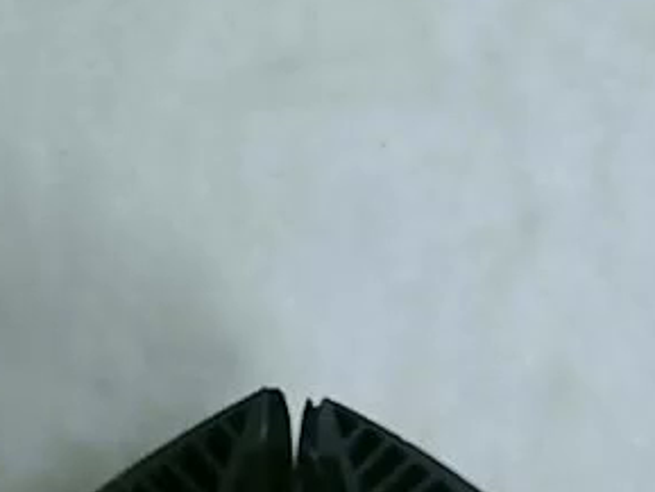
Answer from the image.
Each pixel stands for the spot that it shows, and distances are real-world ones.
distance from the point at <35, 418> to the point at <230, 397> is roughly 3 cm
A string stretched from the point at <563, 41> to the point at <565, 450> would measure 7 cm.
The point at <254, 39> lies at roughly 15 cm from the camera.
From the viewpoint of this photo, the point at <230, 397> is 15 cm away.
